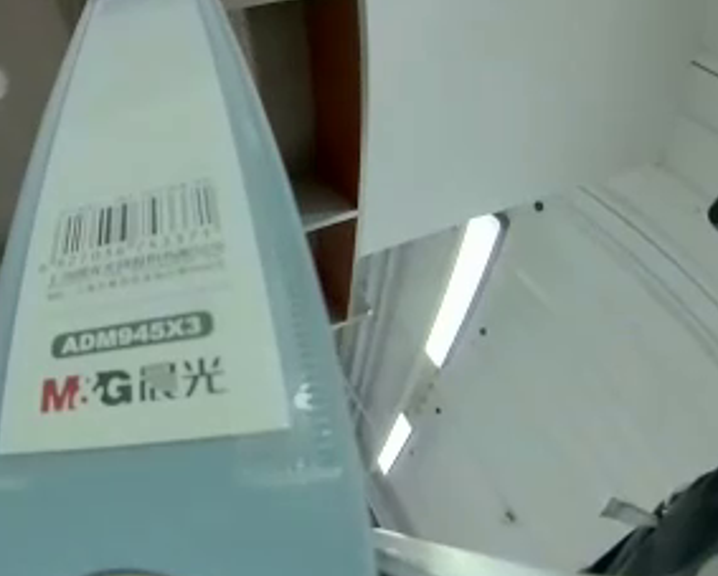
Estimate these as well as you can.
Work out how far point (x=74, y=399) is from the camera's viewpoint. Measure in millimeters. Maybe 70 millimeters.
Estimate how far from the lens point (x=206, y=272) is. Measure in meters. That's 0.095 meters.
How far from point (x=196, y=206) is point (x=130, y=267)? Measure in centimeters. About 2.7 centimeters.
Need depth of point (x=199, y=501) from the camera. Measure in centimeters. I'd estimate 6.8 centimeters.
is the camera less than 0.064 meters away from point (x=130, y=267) no
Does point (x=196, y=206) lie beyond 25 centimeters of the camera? no
